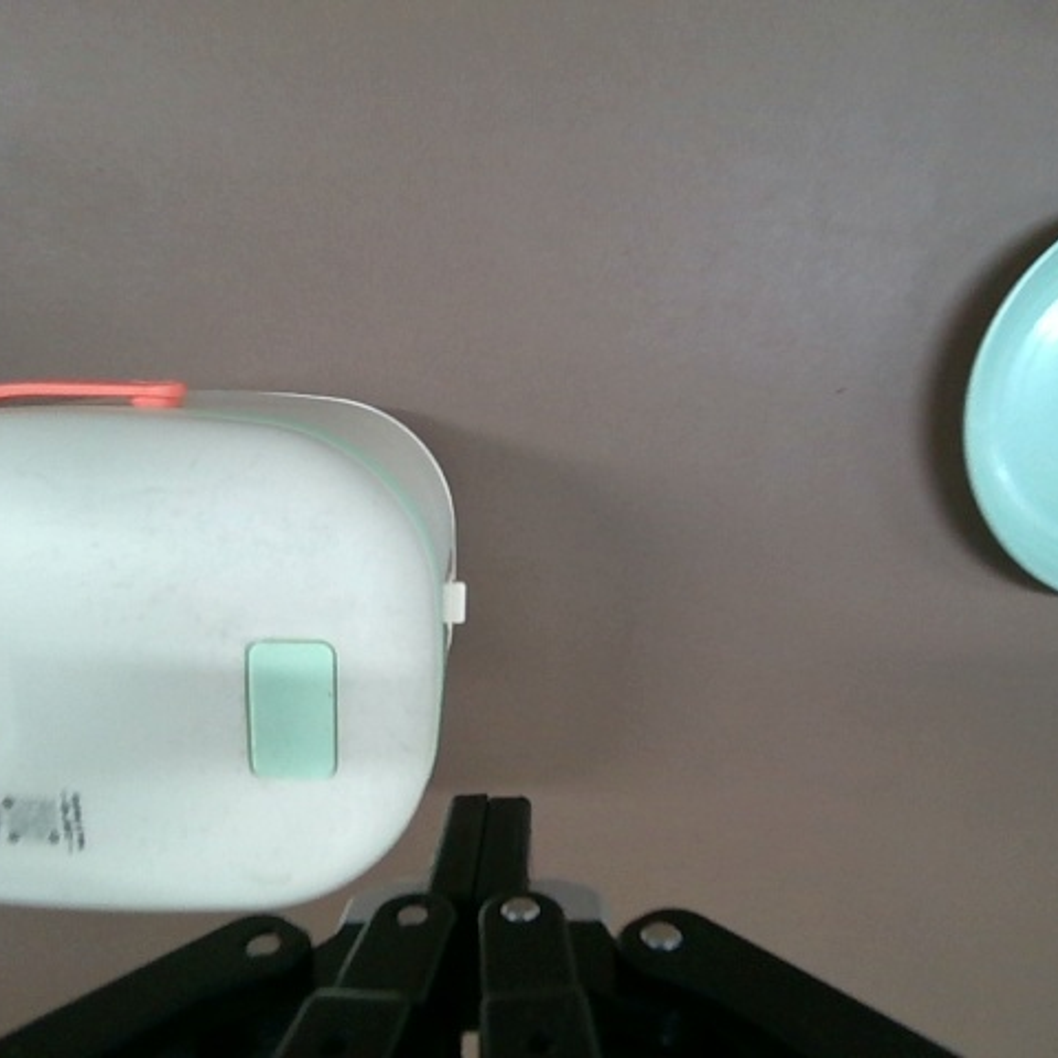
Query: The cooker is how far from the camera?
Result: 0.234 m
Query: The button is how far from the camera?
Result: 0.243 m
Query: how far is the cooker located at x=120, y=638 from the button located at x=296, y=708 in real life
Result: 0.052 m
Query: Is the button more than 0.01 m in width?
Result: yes
